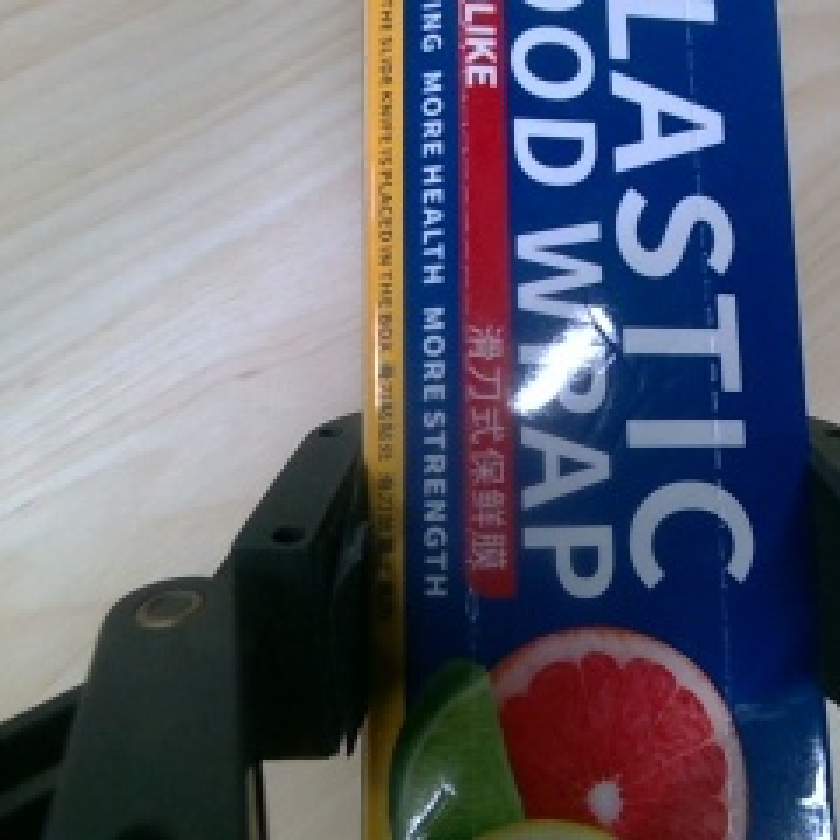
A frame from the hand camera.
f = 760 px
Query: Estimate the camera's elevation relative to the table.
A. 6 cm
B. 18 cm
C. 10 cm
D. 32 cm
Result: B
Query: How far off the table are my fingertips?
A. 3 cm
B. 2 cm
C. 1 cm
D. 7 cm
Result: D
